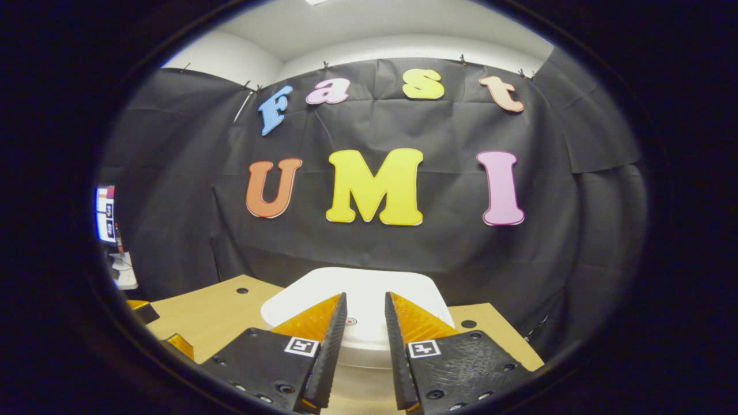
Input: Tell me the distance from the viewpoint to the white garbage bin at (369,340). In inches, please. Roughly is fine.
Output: 5 inches
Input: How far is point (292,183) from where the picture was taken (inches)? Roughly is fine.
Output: 29 inches
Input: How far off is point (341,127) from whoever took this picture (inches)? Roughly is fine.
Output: 27 inches
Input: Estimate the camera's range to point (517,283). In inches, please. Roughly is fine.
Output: 20 inches
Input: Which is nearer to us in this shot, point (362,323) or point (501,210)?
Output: point (362,323)
